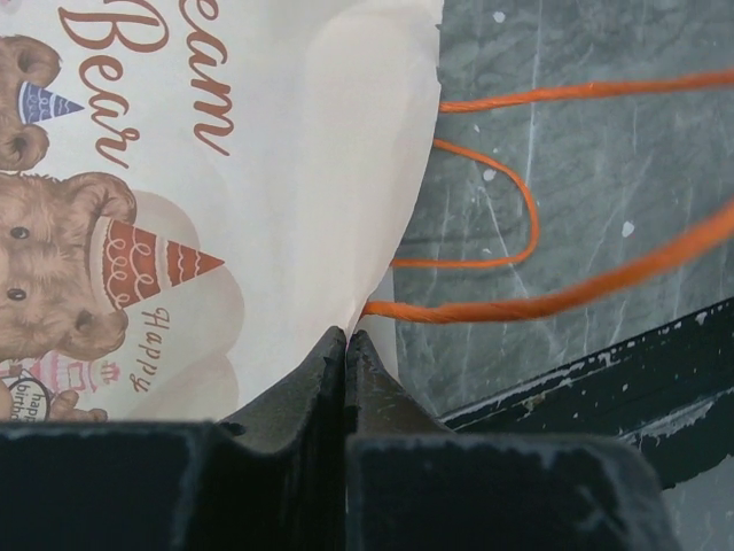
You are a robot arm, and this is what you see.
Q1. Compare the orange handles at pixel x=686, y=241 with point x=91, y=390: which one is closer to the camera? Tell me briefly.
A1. Point x=91, y=390 is the nearer one.

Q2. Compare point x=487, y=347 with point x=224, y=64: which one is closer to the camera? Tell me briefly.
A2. Point x=224, y=64 is the nearer one.

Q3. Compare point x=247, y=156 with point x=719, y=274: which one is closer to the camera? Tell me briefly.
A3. Point x=247, y=156 is the nearer one.

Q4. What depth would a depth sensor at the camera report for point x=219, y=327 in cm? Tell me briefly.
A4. The depth is 22.2 cm.

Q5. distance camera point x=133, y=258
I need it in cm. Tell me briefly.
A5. The depth is 22.0 cm.

